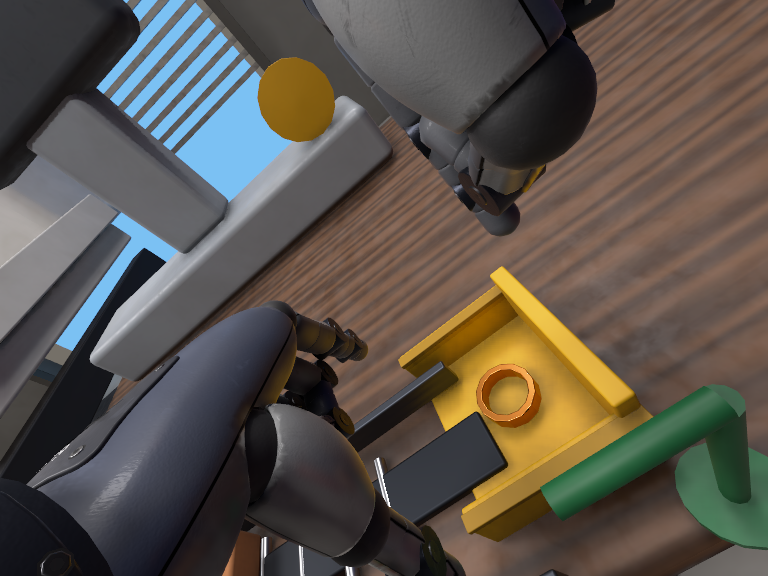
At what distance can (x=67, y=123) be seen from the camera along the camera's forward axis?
90.6cm

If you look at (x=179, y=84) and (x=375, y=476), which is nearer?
(x=375, y=476)

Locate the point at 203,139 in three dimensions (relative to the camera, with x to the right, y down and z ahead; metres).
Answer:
(-2.042, -1.680, 4.084)

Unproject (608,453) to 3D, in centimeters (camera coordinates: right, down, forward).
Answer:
(11.2, 8.3, 18.1)

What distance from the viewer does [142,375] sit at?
125.4 centimetres

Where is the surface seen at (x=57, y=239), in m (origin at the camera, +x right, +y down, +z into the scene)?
(-1.851, -0.275, 2.047)

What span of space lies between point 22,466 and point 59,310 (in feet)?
2.70

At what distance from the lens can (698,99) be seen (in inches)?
20.27

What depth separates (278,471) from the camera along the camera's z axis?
8.7 cm

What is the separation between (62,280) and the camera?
2021 mm

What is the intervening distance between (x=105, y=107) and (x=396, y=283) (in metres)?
0.94

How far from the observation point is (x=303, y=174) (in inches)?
40.15

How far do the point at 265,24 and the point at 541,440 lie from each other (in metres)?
4.21

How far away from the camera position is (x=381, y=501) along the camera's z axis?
115 millimetres

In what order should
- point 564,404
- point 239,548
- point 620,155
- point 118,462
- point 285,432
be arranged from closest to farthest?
point 118,462 → point 285,432 → point 564,404 → point 239,548 → point 620,155

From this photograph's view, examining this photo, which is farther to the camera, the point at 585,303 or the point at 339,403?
the point at 339,403

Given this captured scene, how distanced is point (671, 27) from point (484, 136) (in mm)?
878

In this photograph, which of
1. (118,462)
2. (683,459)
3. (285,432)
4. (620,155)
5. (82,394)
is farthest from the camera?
(82,394)

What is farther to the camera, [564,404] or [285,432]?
[564,404]

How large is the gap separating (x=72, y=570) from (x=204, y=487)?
0.89 inches

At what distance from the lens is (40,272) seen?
6.009 feet

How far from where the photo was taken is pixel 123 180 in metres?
1.00

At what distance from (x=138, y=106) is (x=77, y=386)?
10.868ft
